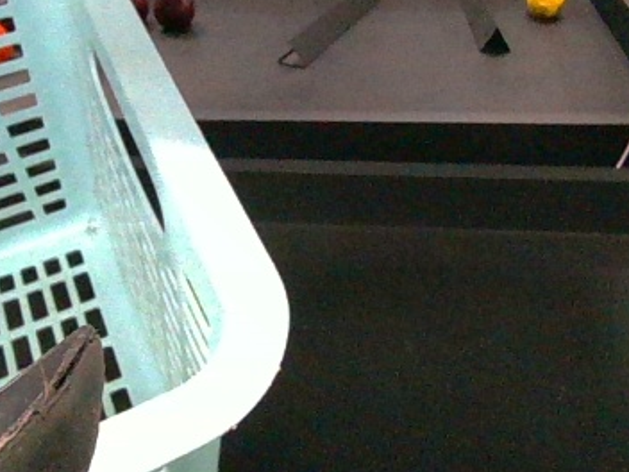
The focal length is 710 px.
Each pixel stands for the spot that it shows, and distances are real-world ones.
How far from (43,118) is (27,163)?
32 mm

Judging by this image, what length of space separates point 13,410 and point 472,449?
1.729 ft

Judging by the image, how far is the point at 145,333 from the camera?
0.390 meters

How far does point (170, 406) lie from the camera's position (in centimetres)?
18.1

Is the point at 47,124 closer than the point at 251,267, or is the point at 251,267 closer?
the point at 251,267

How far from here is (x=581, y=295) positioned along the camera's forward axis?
70.2 cm

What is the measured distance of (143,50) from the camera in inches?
10.60

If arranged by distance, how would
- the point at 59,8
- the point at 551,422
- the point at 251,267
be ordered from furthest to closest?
the point at 551,422
the point at 59,8
the point at 251,267

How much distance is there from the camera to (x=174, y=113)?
0.246 metres

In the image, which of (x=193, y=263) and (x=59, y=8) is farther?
(x=59, y=8)

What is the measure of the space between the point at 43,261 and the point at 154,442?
294mm

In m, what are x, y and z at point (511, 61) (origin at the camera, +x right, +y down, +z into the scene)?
(0.316, -0.279, 1.115)

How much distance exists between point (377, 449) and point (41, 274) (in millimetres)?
290

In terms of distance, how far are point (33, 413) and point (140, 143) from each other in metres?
0.175

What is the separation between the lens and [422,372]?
2.068 feet

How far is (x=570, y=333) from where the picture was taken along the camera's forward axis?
0.663 meters

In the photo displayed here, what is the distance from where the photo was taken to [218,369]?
186 millimetres

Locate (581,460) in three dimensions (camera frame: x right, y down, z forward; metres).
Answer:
(0.205, 0.172, 0.547)

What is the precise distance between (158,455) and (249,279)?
53mm

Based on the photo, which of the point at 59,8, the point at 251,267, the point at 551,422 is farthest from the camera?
the point at 551,422

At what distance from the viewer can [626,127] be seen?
81.9 cm

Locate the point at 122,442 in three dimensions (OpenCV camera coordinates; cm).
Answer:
(-4.6, 4.9, 17.5)

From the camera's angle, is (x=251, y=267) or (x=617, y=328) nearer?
(x=251, y=267)
